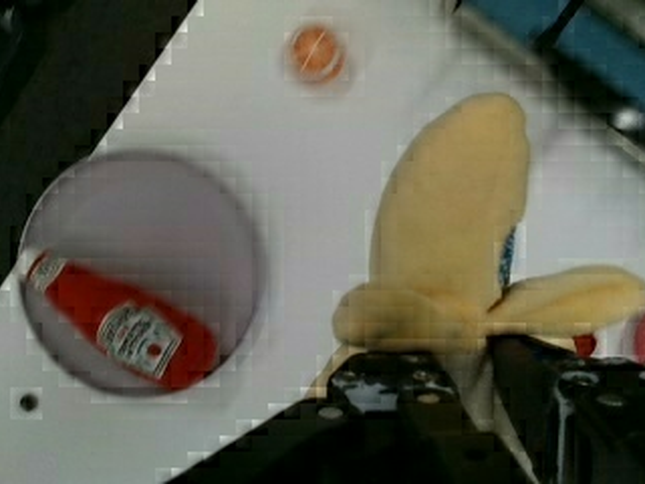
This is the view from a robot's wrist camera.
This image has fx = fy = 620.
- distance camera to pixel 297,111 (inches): 24.0
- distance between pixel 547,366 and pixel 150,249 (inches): 20.0
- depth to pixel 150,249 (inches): 23.4
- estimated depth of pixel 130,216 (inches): 23.5
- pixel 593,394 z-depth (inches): 4.7
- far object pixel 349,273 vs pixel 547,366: pixel 349,273
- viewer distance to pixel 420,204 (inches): 6.6
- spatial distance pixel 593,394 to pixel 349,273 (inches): 19.5
